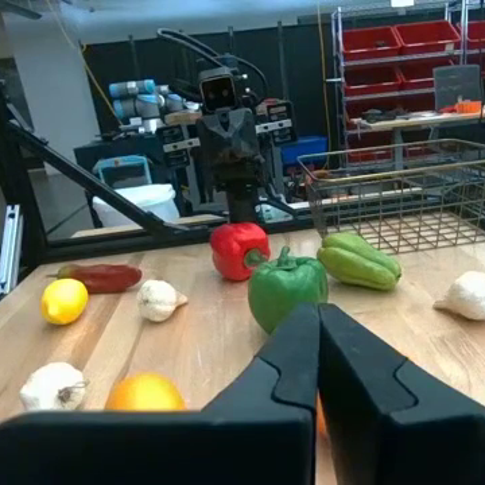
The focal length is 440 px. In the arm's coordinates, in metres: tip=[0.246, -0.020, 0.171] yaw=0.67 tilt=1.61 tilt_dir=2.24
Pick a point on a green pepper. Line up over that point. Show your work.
Green pepper: pixel (290, 280)
Where the gripper would land: below the picture
Gap right in the picture ~ -0.016 m
Gap up in the picture ~ 0.278 m
Picture right, in the arm's axes = (cos(yaw), sin(yaw)) = (cos(0.67), sin(0.67)) = (0.784, 0.621)
Picture up, in the arm's axes = (-sin(yaw), cos(yaw)) = (-0.621, 0.784)
Move = gap right * picture right + gap up * picture up = -0.016 * (0.784, 0.621) + 0.278 * (-0.621, 0.784) = (-0.185, 0.208) m
Goal = tip + move = (0.246, -0.020) + (-0.185, 0.208) = (0.061, 0.188) m
Length of the move = sqrt((-0.185)**2 + 0.208**2) = 0.278 m
Lined up to begin with (within 0.02 m)? 0.278 >= 0.02, so no
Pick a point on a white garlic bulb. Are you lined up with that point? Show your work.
White garlic bulb: pixel (469, 301)
Where the gripper would land: below the picture
Gap right in the picture ~ 0.153 m
Gap up in the picture ~ 0.288 m
Picture right, in the arm's axes = (cos(yaw), sin(yaw)) = (cos(0.67), sin(0.67)) = (0.784, 0.621)
Picture up, in the arm's axes = (-sin(yaw), cos(yaw)) = (-0.621, 0.784)
Move = gap right * picture right + gap up * picture up = 0.153 * (0.784, 0.621) + 0.288 * (-0.621, 0.784) = (-0.059, 0.321) m
Goal = tip + move = (0.246, -0.020) + (-0.059, 0.321) = (0.187, 0.301) m
Length of the move = sqrt((-0.059)**2 + 0.321**2) = 0.326 m
Lined up (within 0.02 m)? 0.326 >= 0.02, so no
